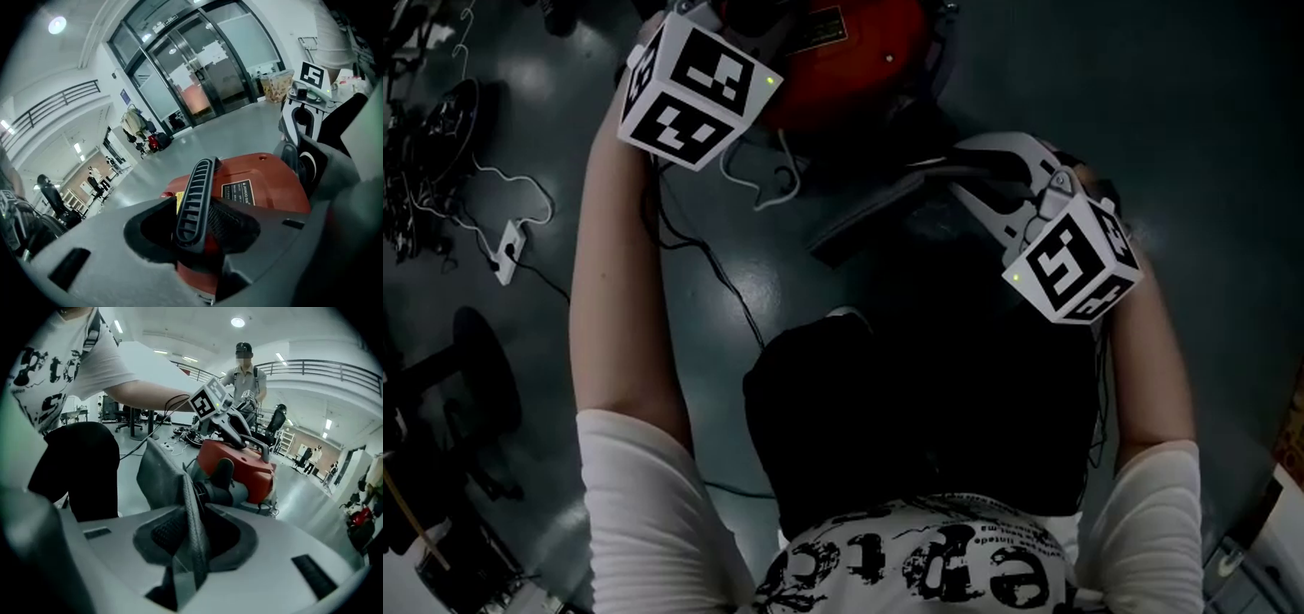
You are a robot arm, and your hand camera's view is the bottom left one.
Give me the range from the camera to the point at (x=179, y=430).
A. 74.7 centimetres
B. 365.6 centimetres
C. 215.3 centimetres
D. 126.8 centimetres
C.
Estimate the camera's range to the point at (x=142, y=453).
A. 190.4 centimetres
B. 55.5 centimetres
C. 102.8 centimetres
C.
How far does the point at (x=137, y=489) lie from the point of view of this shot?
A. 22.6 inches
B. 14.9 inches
A.
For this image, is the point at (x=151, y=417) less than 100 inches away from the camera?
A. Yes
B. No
A.
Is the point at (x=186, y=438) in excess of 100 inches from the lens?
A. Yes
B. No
B.
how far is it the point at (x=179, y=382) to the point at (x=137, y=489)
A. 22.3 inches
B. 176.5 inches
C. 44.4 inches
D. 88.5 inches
B.
